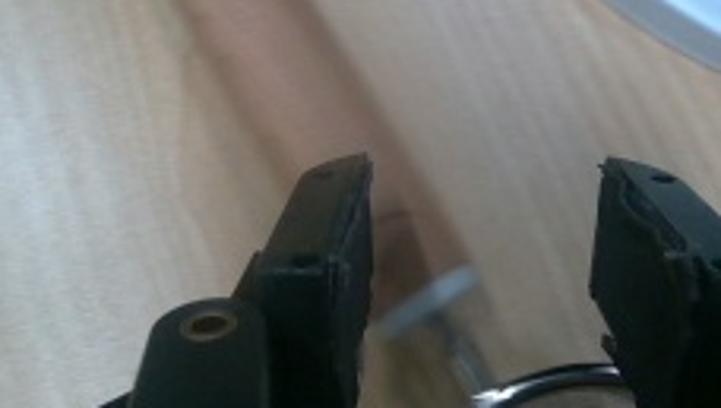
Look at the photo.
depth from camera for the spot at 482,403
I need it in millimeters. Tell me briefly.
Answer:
135 millimeters or so.
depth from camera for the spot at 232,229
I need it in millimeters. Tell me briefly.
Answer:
140 millimeters or so.
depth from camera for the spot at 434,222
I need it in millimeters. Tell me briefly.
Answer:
143 millimeters or so.
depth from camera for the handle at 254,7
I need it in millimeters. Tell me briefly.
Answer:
149 millimeters or so.
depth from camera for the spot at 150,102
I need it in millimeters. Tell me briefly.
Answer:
144 millimeters or so.
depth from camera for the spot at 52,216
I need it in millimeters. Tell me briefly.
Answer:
138 millimeters or so.
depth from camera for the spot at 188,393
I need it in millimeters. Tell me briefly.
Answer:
About 63 millimeters.
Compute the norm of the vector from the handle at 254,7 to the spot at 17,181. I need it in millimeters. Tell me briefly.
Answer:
roughly 59 millimeters
